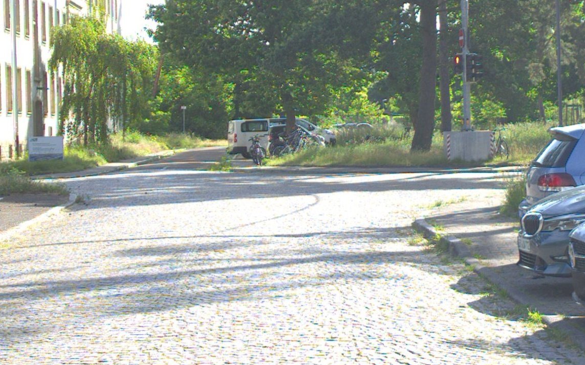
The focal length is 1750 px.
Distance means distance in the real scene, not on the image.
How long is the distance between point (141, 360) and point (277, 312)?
111 inches

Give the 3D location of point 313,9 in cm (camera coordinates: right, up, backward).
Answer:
(86, 702, -7150)

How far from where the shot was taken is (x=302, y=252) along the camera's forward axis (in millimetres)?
20585

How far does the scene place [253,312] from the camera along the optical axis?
1401 cm

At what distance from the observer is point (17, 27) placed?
235ft

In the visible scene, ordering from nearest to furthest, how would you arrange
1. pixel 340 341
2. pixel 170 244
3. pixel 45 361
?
pixel 45 361 → pixel 340 341 → pixel 170 244

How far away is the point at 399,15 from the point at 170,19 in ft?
54.8

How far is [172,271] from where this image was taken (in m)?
18.3

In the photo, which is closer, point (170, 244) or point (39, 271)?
point (39, 271)

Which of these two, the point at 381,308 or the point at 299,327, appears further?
the point at 381,308

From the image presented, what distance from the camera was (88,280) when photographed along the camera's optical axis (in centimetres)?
1726

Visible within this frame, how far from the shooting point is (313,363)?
11169 millimetres

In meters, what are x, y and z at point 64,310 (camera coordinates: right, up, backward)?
(-1.91, -1.06, -14.64)

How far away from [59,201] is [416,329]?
23.0 meters

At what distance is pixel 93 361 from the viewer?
1135cm

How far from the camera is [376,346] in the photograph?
38.9ft

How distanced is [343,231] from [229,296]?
9280mm

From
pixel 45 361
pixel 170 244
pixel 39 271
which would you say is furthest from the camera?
pixel 170 244

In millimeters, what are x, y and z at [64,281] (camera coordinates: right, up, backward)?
(-2266, -981, -17441)

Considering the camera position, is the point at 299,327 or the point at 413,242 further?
the point at 413,242

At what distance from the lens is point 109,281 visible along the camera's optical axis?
17271 mm

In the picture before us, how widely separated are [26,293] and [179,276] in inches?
74.4

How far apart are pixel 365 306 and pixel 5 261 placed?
24.1 ft
